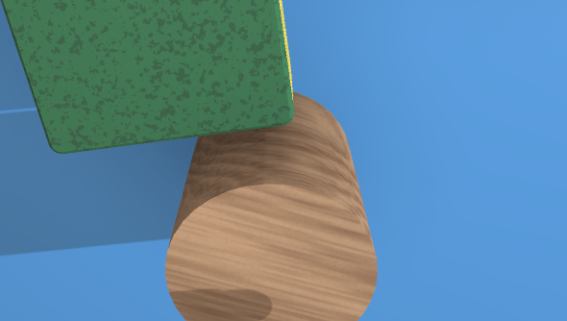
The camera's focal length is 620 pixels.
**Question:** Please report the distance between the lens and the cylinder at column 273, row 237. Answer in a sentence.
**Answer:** The camera is separated from the cylinder at column 273, row 237 by 136 mm.

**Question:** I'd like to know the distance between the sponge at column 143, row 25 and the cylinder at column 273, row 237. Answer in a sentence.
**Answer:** From the sponge at column 143, row 25 to the cylinder at column 273, row 237 it is 55 mm.

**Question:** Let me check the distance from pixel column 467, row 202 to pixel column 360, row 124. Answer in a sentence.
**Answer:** A string stretched from pixel column 467, row 202 to pixel column 360, row 124 would measure 44 mm.

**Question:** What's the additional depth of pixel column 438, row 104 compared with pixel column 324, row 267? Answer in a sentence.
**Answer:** From the camera, pixel column 438, row 104 is more distant than pixel column 324, row 267 by 43 mm.

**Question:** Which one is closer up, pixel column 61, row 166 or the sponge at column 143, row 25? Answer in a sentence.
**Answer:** Between the sponge at column 143, row 25 and pixel column 61, row 166, the nearer to the camera turns out to be the sponge at column 143, row 25.

